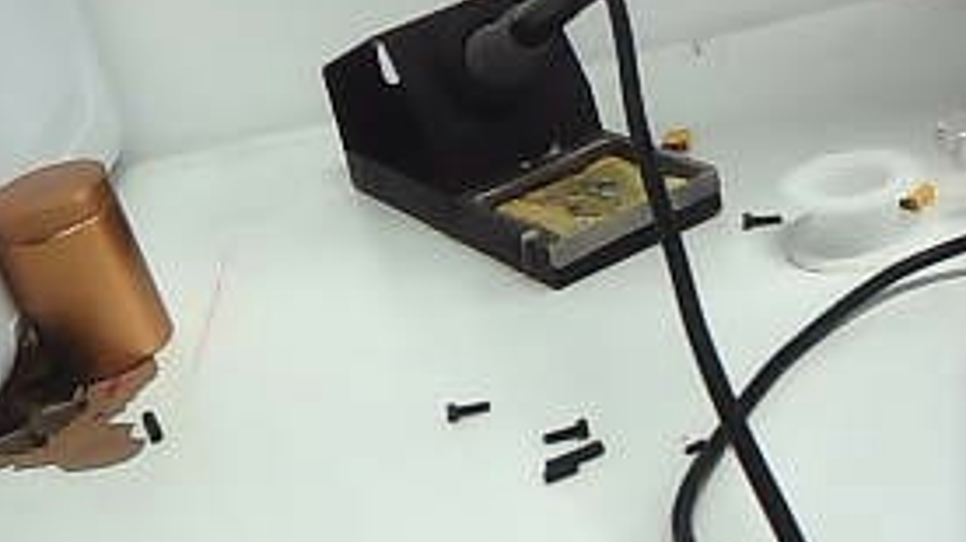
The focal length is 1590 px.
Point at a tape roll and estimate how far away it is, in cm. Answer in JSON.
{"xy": [841, 194], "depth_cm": 51.1}
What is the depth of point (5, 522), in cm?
48.6
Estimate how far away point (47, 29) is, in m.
0.646
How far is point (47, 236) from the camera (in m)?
0.536
